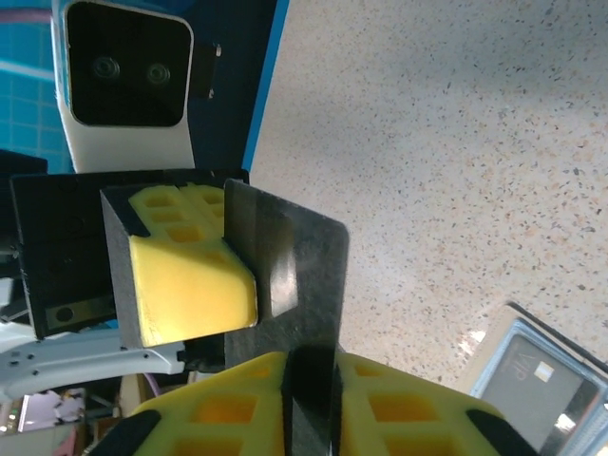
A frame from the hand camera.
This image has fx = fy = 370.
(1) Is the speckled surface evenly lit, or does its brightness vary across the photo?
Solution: Its brightness varies
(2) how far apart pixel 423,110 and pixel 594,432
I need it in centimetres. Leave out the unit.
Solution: 27.5
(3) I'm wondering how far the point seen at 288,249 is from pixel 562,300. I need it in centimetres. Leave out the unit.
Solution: 23.4
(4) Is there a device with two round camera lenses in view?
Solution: Yes, at the top left
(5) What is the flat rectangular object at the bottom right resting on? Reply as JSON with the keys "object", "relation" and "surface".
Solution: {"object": "flat rectangular object", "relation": "on", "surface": "speckled surface"}
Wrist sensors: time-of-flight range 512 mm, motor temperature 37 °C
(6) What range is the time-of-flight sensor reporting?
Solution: 512 mm
